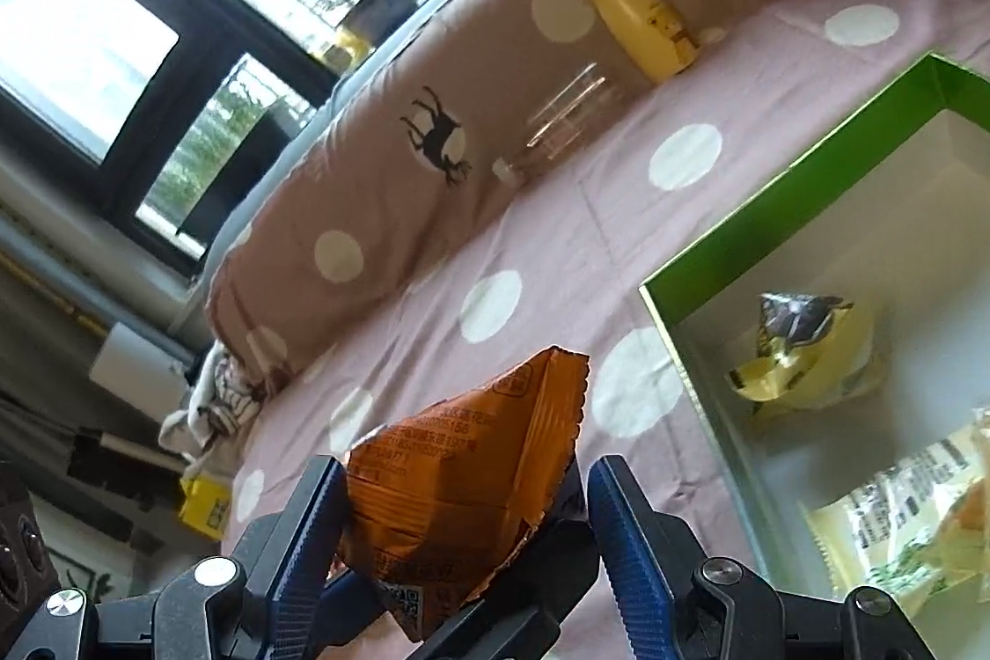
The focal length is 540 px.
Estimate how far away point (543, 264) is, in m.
0.445
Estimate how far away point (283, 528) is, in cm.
9.0
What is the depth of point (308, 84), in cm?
114.1
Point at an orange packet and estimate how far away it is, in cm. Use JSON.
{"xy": [454, 485], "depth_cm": 10.4}
